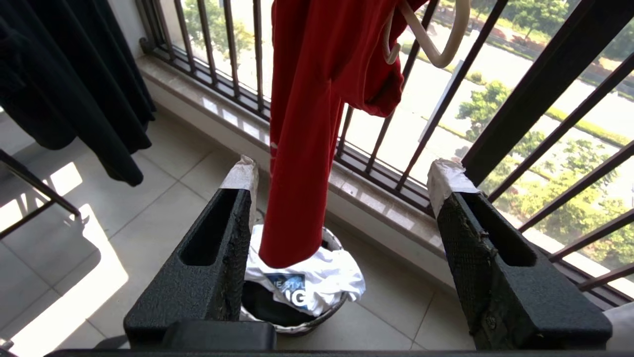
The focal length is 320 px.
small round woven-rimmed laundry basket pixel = 341,302
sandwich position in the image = No sandwich in view.
